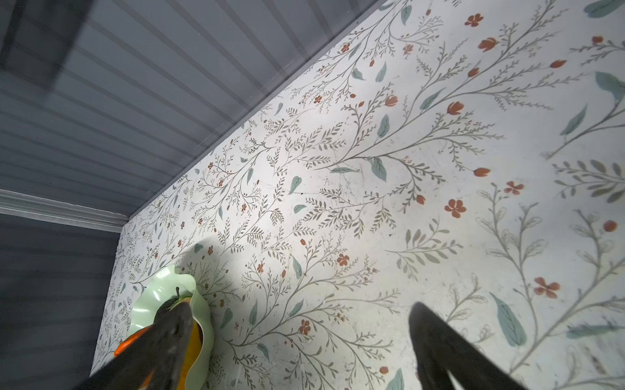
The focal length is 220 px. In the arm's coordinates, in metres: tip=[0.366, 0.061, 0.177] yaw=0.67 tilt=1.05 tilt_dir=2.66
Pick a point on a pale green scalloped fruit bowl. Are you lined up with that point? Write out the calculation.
Pale green scalloped fruit bowl: pixel (149, 301)
Where the gripper would land if lowered vertically: (396, 307)
Error right in the picture ≈ -0.420 m
Error up in the picture ≈ 0.009 m
Picture right, in the arm's axes = (cos(yaw), sin(yaw)) = (cos(0.67), sin(0.67)) = (0.784, 0.621)
Picture up, in the arm's axes = (-sin(yaw), cos(yaw)) = (-0.621, 0.784)
Move = error right × picture right + error up × picture up = -0.420 × (0.784, 0.621) + 0.009 × (-0.621, 0.784) = (-0.335, -0.254) m
Target = tip + move = (0.366, 0.061) + (-0.335, -0.254) = (0.031, -0.193) m
Length of the move = √((-0.335)² + (-0.254)²) = 0.420 m
Lined up (within 0.02 m)? 0.420 ≥ 0.02, so no
